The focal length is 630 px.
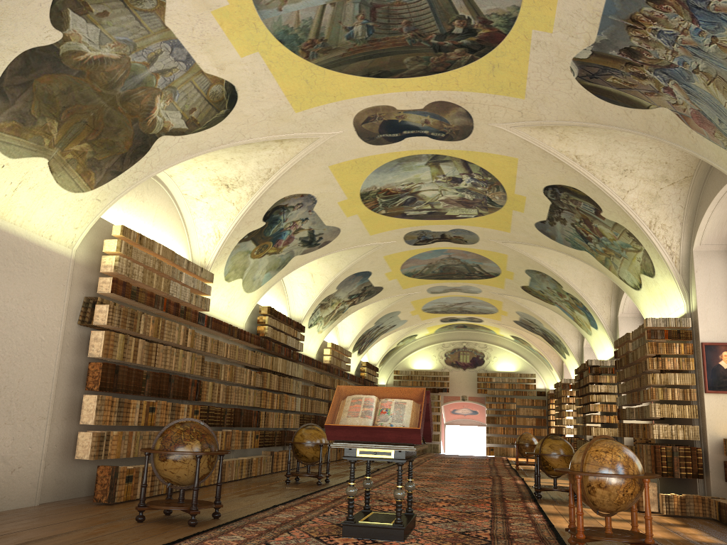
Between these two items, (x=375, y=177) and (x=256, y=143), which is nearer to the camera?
(x=256, y=143)

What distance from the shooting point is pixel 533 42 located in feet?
31.2

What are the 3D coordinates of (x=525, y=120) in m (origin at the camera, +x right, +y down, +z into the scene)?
(3.07, -3.10, 11.90)

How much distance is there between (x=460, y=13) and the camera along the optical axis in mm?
9266

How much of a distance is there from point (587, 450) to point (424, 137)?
7730mm

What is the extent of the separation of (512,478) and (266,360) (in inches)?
323

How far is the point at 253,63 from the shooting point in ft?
33.8

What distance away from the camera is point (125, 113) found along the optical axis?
10003 millimetres

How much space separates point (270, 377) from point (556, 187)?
9.88m

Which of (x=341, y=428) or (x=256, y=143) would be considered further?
(x=256, y=143)

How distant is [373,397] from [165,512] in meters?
3.74

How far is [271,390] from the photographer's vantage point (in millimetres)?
19904

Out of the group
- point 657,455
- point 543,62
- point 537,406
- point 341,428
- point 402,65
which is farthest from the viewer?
point 537,406

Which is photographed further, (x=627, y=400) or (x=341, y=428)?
(x=627, y=400)

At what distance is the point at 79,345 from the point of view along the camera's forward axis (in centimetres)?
1112

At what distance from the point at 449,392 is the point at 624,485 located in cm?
3120

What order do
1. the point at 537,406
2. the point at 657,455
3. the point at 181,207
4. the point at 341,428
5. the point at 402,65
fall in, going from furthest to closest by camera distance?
the point at 537,406 > the point at 181,207 > the point at 657,455 > the point at 402,65 > the point at 341,428

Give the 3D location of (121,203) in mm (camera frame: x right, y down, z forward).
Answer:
(-4767, -1608, 12376)

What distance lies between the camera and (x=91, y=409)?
1062 cm

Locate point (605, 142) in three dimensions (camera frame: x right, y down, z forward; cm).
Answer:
(463, -274, 1206)

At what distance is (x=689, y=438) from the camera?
12261mm

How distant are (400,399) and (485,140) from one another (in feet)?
22.6

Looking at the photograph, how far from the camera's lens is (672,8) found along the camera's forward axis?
7.60 m
